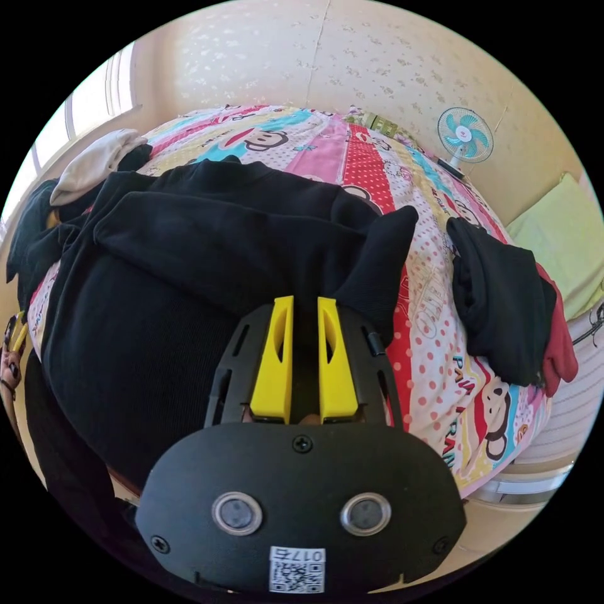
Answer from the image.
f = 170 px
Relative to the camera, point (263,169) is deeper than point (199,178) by 3.4cm.
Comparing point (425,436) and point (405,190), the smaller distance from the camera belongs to point (425,436).
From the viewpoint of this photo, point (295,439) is 4.6cm away.
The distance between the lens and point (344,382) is 6.9cm.
